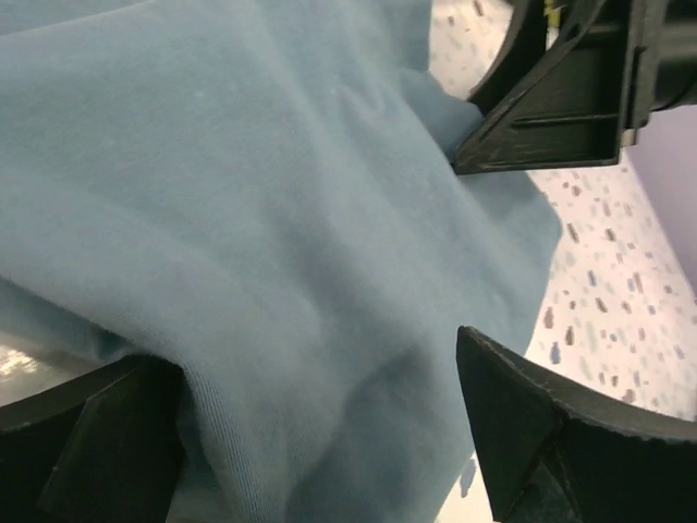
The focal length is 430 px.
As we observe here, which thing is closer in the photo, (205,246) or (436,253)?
(205,246)

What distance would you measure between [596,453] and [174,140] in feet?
0.479

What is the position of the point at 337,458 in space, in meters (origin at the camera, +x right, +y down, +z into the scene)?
(-0.006, 0.066, 0.145)

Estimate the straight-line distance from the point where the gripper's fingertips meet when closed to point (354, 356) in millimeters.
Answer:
21

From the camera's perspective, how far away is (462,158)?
0.218 meters

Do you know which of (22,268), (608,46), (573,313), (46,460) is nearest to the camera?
(46,460)

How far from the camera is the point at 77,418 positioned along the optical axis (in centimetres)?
7.6

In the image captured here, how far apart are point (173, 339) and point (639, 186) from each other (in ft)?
2.139

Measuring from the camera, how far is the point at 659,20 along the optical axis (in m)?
0.197

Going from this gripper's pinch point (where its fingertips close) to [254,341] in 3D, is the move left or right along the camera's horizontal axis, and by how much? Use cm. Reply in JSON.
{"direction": "left", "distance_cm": 2.4}

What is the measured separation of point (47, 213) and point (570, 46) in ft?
0.718

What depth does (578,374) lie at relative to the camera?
0.324 m

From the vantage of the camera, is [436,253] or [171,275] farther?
[436,253]

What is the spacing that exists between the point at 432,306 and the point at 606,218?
1.194 ft

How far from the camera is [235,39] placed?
170 mm

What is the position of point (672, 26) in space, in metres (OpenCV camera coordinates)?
(0.160, -0.120, 0.212)

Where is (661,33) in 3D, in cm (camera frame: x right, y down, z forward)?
(14.5, -11.0, 20.0)

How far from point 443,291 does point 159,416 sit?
0.132 m

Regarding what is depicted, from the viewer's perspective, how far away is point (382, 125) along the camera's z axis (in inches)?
8.35

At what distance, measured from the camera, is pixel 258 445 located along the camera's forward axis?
123mm

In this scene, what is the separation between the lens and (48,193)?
11.6cm

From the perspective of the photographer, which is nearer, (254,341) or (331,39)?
(254,341)

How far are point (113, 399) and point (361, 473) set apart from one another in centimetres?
9.5

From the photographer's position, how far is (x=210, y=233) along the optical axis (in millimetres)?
143

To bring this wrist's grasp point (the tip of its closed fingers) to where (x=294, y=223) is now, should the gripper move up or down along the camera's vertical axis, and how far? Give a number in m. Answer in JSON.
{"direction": "up", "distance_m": 0.040}

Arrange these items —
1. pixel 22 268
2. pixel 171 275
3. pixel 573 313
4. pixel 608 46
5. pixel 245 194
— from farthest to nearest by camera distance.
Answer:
pixel 573 313, pixel 608 46, pixel 245 194, pixel 171 275, pixel 22 268

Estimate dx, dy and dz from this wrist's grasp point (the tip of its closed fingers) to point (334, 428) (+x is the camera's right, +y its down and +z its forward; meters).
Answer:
(0.001, 0.032, -0.002)
